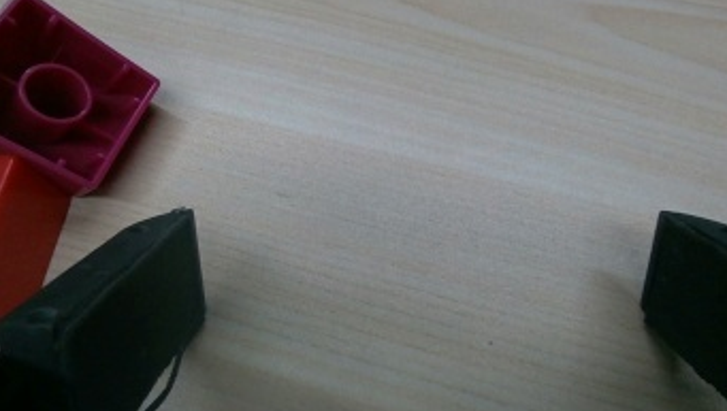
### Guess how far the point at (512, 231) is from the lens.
10.5 centimetres.

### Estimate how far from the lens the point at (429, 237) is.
10.5 centimetres.

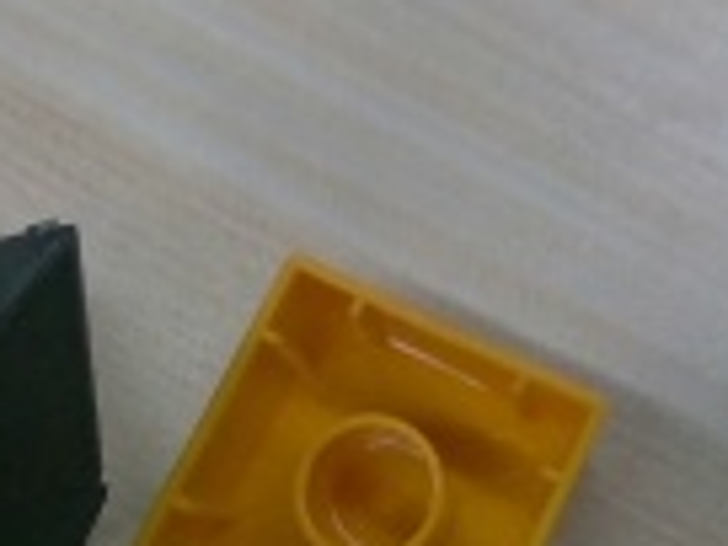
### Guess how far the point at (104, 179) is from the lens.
13.7 centimetres.

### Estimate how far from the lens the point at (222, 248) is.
13.4 centimetres.

